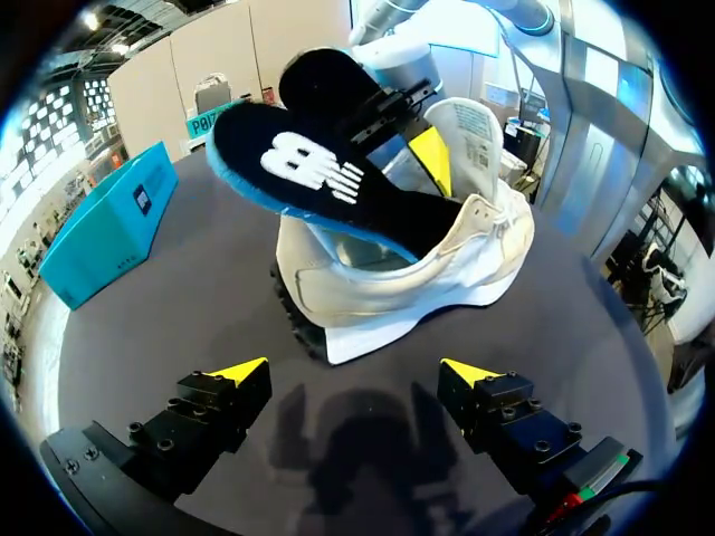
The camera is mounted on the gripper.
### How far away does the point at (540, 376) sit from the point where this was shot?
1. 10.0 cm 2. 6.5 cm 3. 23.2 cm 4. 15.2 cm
4

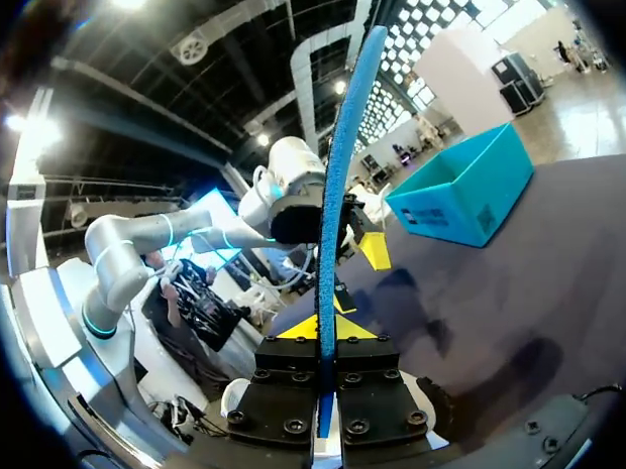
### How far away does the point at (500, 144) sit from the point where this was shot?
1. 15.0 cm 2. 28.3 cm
2

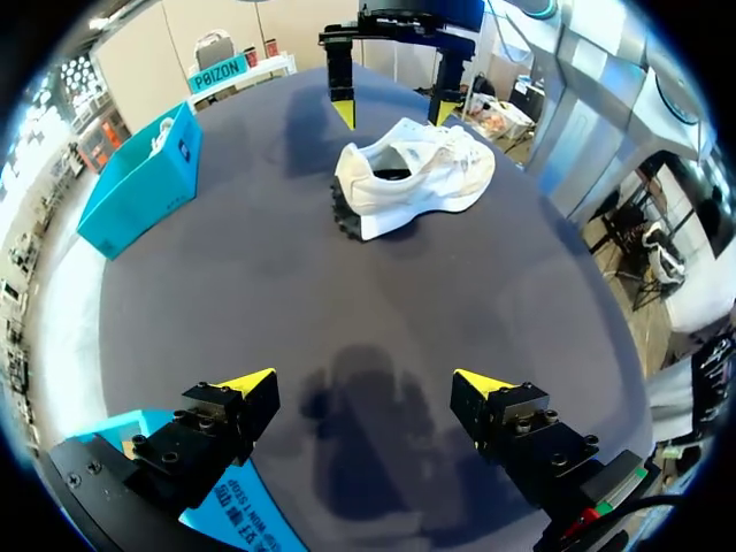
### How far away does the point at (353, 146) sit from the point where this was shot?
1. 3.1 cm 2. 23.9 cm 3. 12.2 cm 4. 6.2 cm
2

